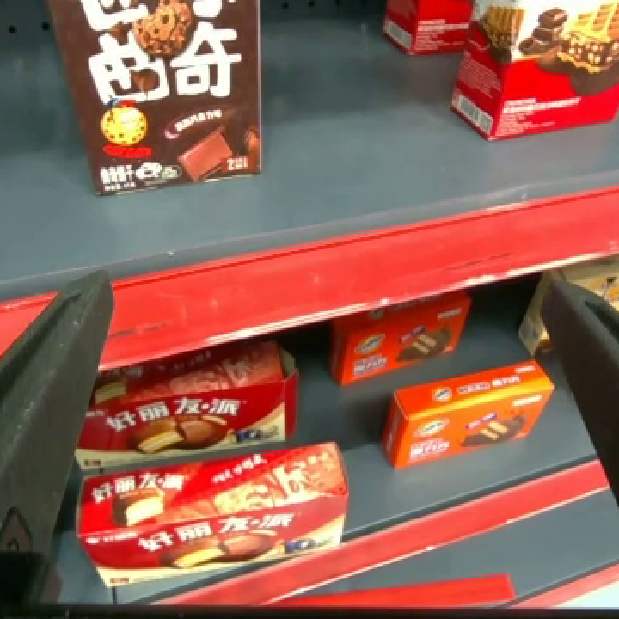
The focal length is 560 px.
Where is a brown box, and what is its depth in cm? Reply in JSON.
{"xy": [159, 54], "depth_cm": 25.7}
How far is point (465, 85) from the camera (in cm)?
36.3
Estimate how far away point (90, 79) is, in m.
0.258
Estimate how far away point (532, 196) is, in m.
0.318
